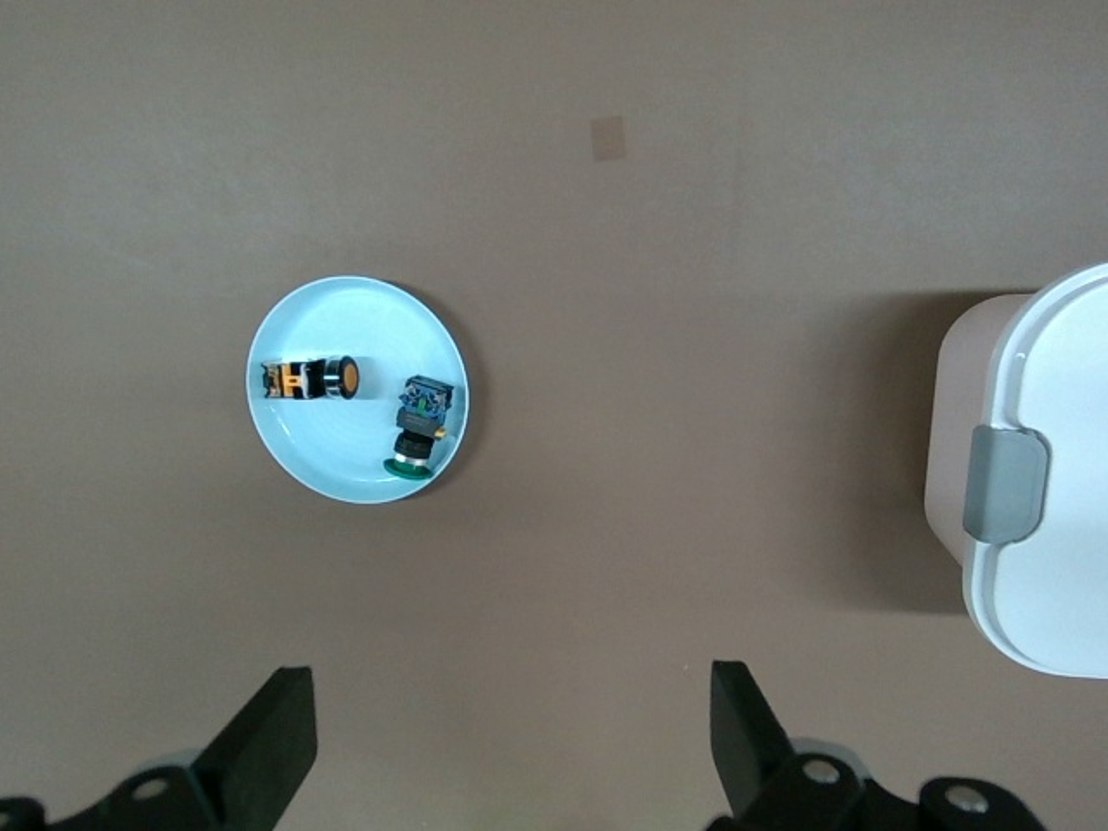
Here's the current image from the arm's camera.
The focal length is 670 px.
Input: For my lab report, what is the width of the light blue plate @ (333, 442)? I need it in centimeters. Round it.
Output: Approx. 19 cm
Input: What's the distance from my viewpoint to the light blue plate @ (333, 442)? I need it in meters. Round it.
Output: Approx. 0.56 m
